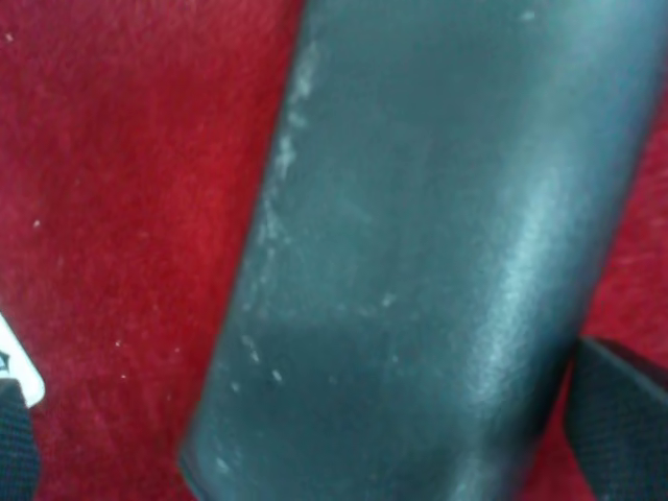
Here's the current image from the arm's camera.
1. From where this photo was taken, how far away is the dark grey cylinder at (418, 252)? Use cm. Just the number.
12.1
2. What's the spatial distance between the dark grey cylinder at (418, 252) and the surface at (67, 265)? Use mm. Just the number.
107
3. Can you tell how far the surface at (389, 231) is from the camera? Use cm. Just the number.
12.3
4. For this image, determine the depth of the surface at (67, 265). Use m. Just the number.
0.178
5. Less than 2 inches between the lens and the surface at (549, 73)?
no
